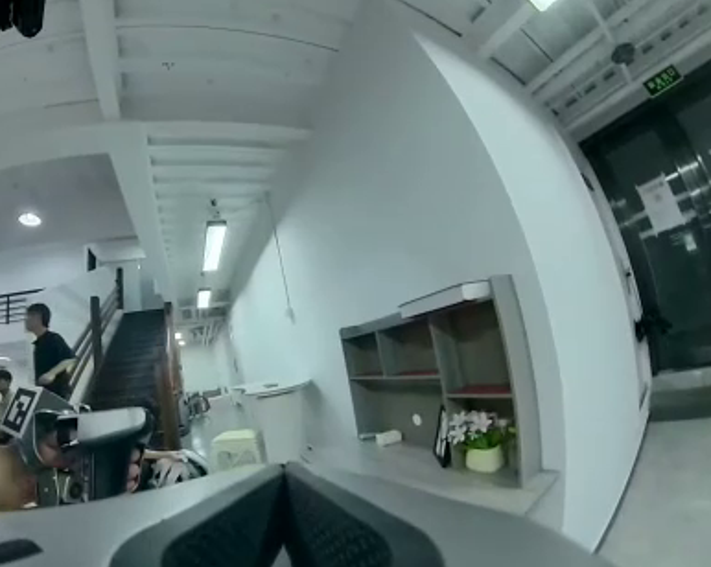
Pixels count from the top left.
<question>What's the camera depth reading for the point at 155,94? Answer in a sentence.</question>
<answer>It's 1.209 m away.</answer>
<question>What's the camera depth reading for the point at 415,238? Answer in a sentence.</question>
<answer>It's 1.143 m away.</answer>
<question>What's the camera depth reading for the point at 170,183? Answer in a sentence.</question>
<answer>It's 1.930 m away.</answer>
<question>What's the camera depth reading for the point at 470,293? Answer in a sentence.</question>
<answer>It's 0.774 m away.</answer>
